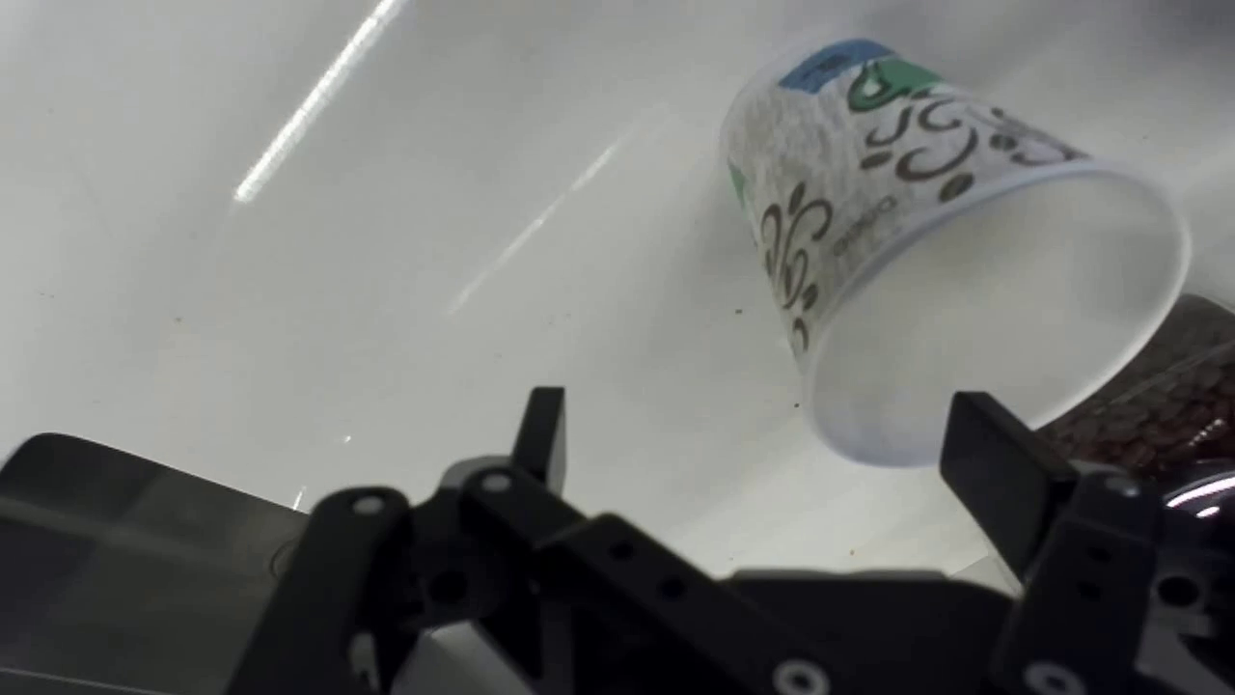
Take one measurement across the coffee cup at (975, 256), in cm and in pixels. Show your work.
True size ≈ 9.8 cm
Opposite edges: (911, 62), (1031, 425)
Apparent size = √((1031 − 911)² + (425 − 62)²) = 382 px
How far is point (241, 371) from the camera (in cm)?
27.0
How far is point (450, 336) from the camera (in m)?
0.276
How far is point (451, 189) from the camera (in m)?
0.235
